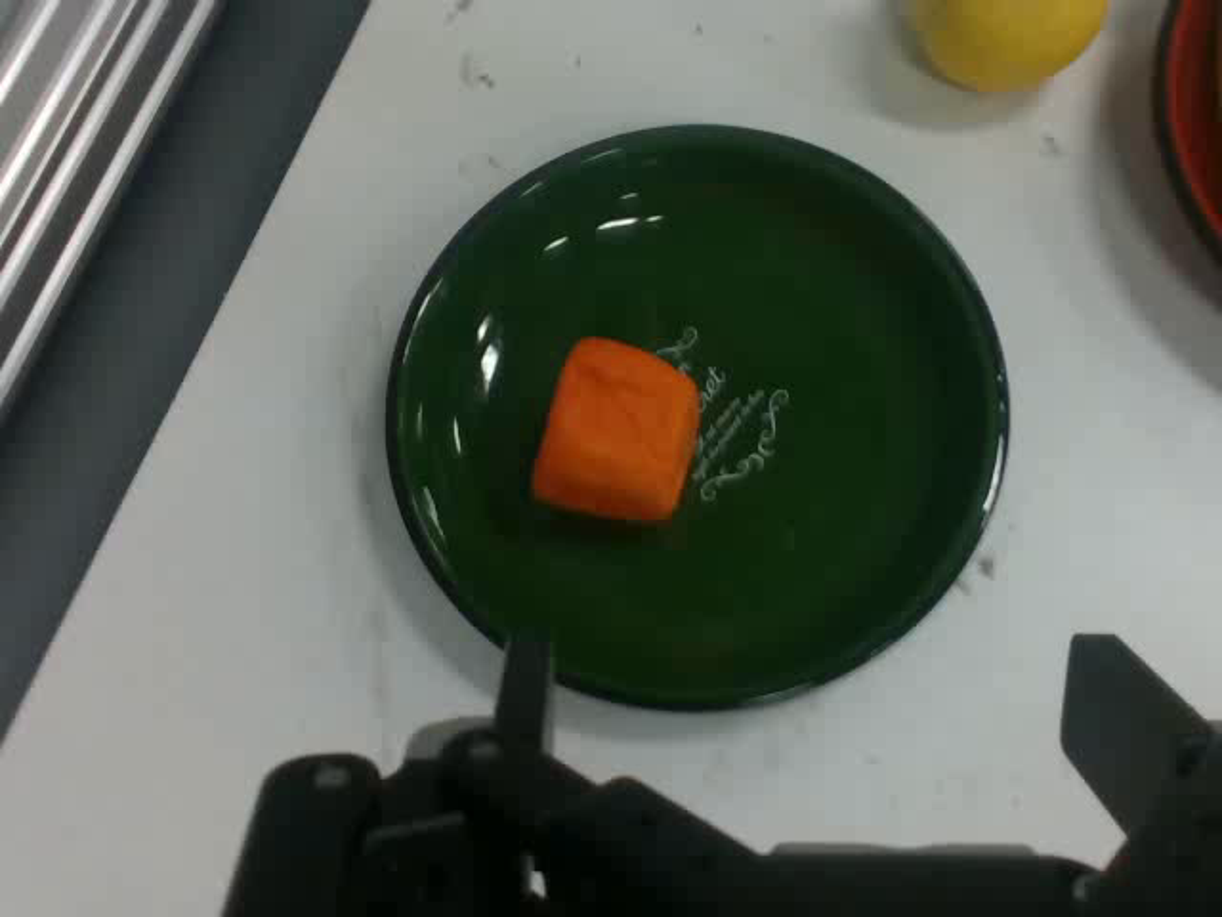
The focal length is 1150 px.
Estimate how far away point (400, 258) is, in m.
0.470
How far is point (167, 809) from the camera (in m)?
0.417
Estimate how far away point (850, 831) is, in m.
0.397
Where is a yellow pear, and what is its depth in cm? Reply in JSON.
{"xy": [1007, 33], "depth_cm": 43.0}
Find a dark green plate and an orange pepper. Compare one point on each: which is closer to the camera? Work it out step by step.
Dark green plate: at (862, 381), depth ~ 43.3 cm
Orange pepper: at (611, 430), depth ~ 38.6 cm
Depths: 38.6 < 43.3
Closer: orange pepper
